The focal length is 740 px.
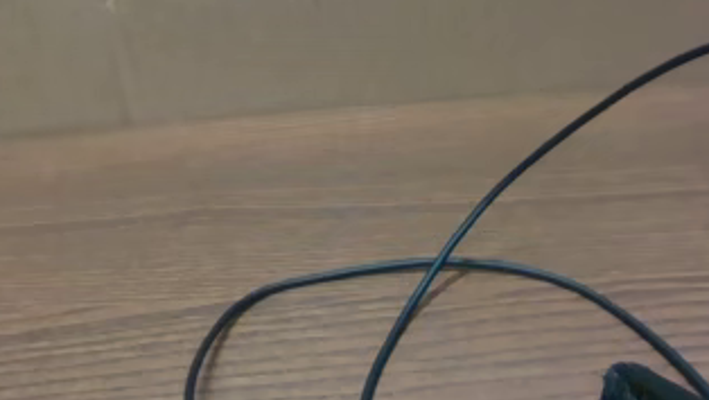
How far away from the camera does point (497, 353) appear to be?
0.36 metres

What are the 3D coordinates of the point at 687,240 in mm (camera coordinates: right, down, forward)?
(178, 20, 432)

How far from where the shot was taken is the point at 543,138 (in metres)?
0.54

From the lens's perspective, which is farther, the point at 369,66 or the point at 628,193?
the point at 369,66

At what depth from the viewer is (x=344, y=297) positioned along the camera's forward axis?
0.41 m

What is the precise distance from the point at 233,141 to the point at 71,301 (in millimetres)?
206

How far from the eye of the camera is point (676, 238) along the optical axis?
17.12 inches

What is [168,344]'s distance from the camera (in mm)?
381

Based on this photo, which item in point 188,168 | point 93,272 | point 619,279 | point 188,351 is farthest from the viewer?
point 188,168

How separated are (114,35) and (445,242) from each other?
13.38 inches

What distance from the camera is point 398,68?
0.62 m

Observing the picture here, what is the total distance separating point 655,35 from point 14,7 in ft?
1.73

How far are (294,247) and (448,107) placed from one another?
21.5 cm

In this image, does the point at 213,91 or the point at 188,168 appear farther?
the point at 213,91

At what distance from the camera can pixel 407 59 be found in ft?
2.01

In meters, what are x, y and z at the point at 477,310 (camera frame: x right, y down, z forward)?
(0.060, 0.055, 0.391)

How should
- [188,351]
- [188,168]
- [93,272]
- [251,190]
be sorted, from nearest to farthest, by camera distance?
[188,351], [93,272], [251,190], [188,168]

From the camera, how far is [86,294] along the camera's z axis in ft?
1.38

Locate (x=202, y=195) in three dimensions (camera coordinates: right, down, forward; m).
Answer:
(-0.108, -0.003, 0.509)

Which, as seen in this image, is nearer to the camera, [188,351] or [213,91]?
[188,351]

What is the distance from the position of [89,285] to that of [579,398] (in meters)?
0.27

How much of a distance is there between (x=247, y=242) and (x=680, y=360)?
0.775 ft

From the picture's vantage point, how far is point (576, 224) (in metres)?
0.45
